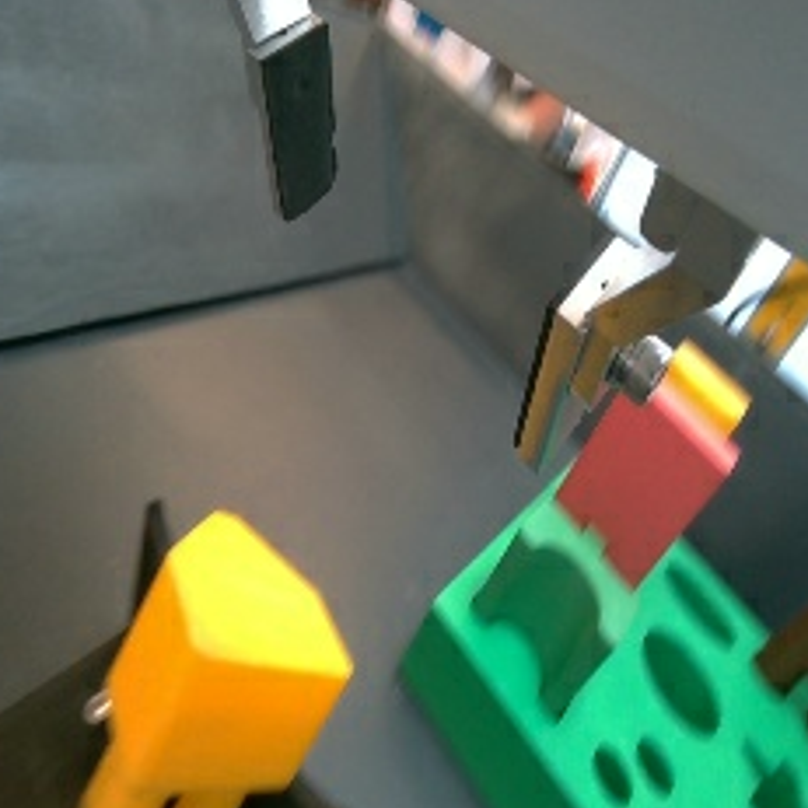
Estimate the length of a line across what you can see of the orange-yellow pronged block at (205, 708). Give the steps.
True span ≈ 6.5 cm
Edges: (116, 661), (301, 760)
Apparent span = √((301 − 116)² + (760 − 661)²) = 210 px
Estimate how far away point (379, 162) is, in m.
0.608
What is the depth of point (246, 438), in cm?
37.1
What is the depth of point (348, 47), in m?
0.581
